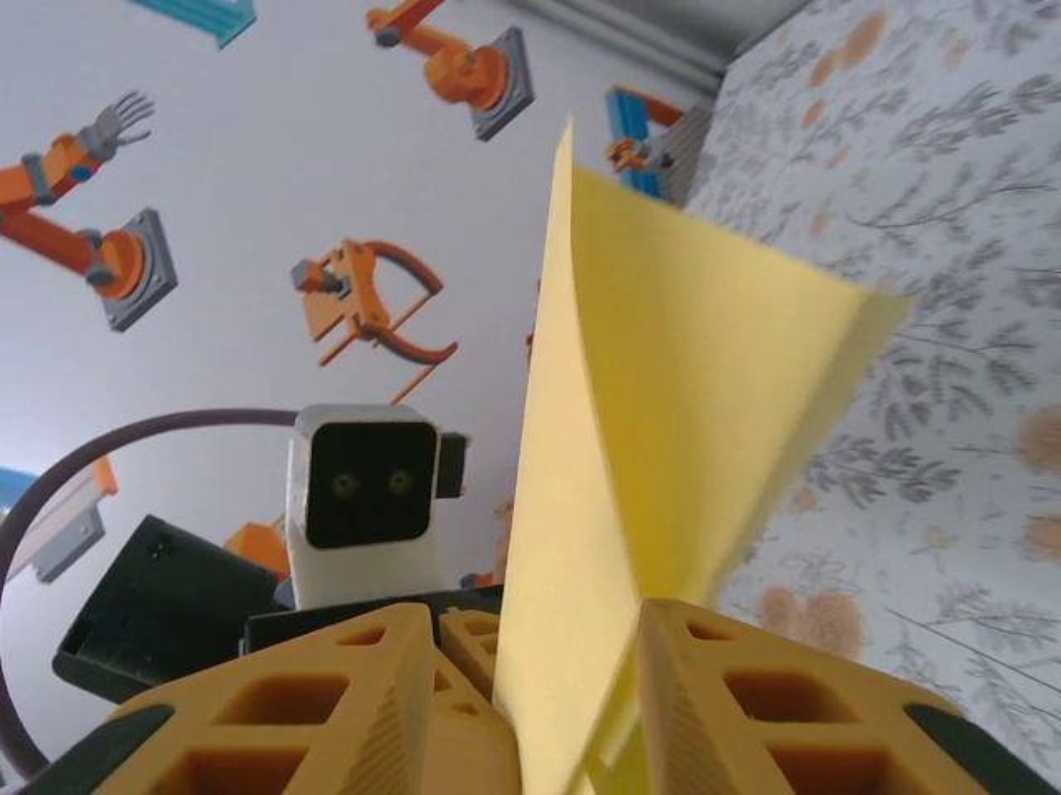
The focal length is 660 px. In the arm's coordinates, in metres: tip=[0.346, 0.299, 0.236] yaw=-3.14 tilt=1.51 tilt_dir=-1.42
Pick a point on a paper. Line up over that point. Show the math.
Paper: pixel (662, 448)
Where the gripper would land: right of the image
Offset right in the image ≈ 0.016 m (measured in the arm's xy plane; from this camera angle, the point appears left of the landing spot)
Offset up in the image ≈ 0.033 m
Image right, in the arm's axes = (cos(yaw), sin(yaw)) = (cos(-3.14), sin(-3.14)) = (-1.000, -0.002)
Image up, in the arm's axes = (-sin(yaw), cos(yaw)) = (0.002, -1.000)
Move = offset right × image right + offset up × image up = 0.016 × (-1.000, -0.002) + 0.033 × (0.002, -1.000) = (-0.016, -0.033) m
Target = tip + move = (0.346, 0.299) + (-0.016, -0.033) = (0.330, 0.266) m
Length of the move = √((-0.016)² + (-0.033)²) = 0.037 m
Already lined up (within 0.02 m)? 0.037 ≥ 0.02, so no
